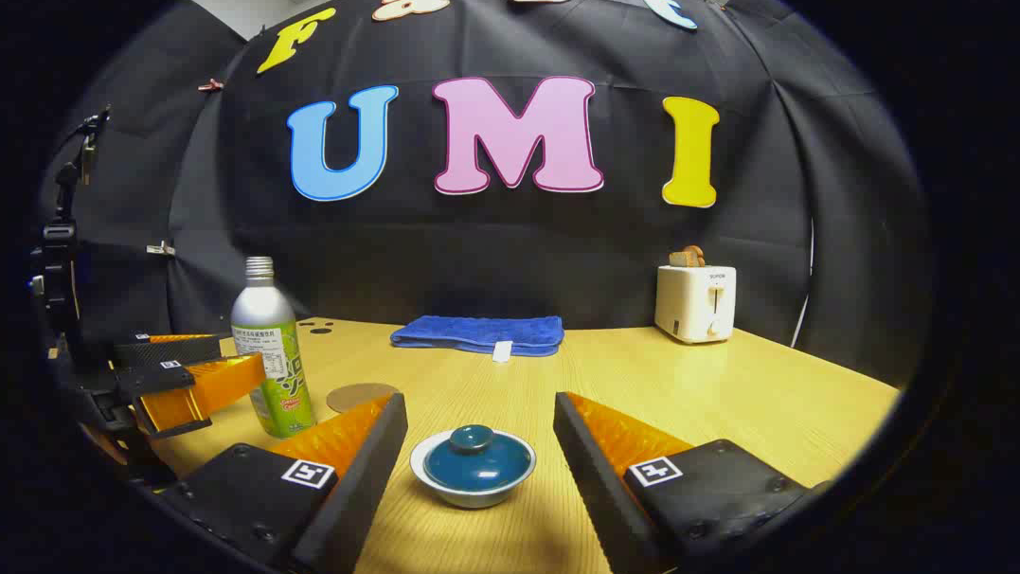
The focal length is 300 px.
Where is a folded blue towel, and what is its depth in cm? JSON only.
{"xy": [478, 334], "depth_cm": 62.4}
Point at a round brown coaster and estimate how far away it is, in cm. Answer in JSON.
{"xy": [359, 395], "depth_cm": 33.7}
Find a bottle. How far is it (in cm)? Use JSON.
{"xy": [274, 349], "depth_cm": 18.6}
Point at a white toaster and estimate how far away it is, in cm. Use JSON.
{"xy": [695, 301], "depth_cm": 47.1}
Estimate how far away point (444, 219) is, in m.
0.673
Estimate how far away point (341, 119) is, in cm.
61.3
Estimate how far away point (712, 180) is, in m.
0.544
